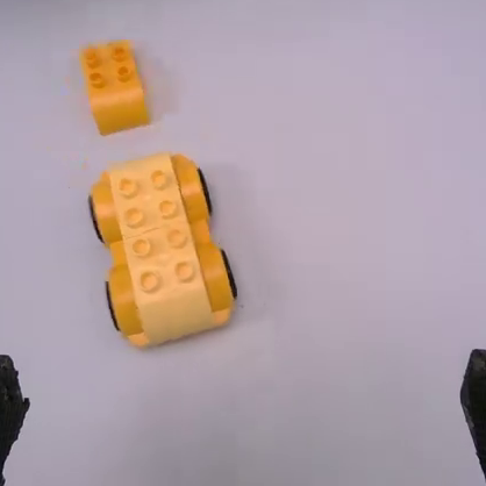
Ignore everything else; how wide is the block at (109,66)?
Approx. 31mm.
